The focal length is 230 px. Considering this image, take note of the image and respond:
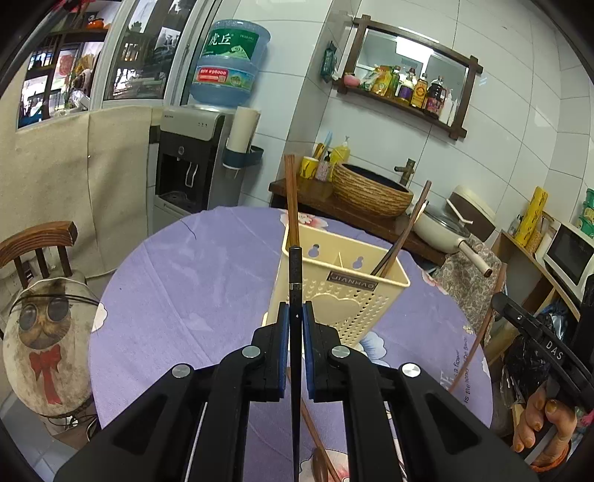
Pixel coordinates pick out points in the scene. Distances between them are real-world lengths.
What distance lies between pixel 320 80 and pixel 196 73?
0.572m

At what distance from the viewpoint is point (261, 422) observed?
19.4 centimetres

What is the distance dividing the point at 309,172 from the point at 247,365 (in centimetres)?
114.6

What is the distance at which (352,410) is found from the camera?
2.02 inches

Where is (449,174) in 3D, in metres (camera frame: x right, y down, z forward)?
(0.847, -0.415, 1.007)

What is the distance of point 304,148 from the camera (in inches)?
43.47

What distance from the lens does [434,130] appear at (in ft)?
3.092

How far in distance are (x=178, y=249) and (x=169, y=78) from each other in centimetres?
85.0

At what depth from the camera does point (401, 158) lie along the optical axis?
107.8cm

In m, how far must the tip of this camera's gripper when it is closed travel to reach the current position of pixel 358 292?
0.116

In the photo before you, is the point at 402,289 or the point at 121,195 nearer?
the point at 402,289

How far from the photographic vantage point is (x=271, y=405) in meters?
0.215

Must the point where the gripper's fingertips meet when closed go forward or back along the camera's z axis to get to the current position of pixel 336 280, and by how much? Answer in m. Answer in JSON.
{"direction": "forward", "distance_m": 0.088}

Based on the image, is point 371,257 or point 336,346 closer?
point 336,346

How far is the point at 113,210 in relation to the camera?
70.4 cm

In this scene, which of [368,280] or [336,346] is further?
[368,280]

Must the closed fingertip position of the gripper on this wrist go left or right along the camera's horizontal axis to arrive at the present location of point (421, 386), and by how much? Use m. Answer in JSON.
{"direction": "right", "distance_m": 0.041}

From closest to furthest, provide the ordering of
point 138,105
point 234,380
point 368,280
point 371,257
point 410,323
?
1. point 234,380
2. point 368,280
3. point 371,257
4. point 410,323
5. point 138,105

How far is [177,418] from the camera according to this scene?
0.147 ft

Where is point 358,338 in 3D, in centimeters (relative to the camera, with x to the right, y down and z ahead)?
(8.1, 11.7, 27.4)

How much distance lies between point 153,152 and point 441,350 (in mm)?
1181

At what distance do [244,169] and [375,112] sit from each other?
2.511ft

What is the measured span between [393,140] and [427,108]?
0.277 m

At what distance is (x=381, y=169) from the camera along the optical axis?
3.757 feet

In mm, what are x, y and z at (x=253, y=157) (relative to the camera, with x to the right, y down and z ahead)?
(-169, -360, 832)

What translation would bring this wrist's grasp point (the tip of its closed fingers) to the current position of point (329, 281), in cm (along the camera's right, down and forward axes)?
(3.2, -0.3, 8.9)

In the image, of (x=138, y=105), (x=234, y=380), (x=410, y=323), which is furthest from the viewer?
(x=138, y=105)
